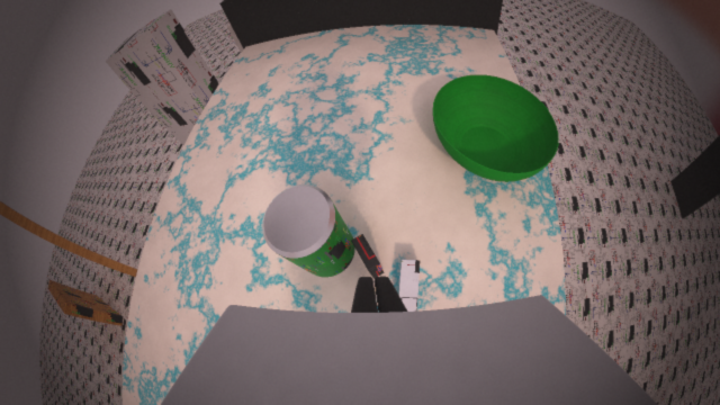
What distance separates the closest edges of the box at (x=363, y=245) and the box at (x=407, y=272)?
20 millimetres
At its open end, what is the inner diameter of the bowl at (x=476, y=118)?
177 millimetres
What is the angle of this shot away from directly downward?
27 deg
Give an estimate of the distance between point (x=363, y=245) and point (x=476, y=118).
275 millimetres
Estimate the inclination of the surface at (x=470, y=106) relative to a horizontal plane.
45 deg
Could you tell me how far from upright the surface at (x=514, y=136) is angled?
55 deg
